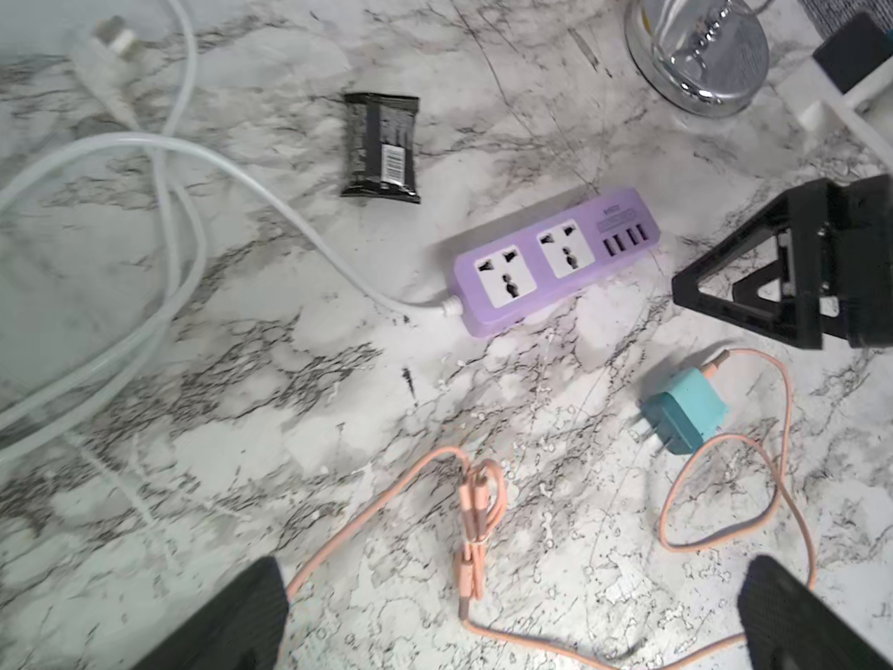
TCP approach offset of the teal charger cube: 193 mm
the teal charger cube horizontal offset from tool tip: right by 123 mm
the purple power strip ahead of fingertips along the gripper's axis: 233 mm
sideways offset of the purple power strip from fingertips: right by 23 mm
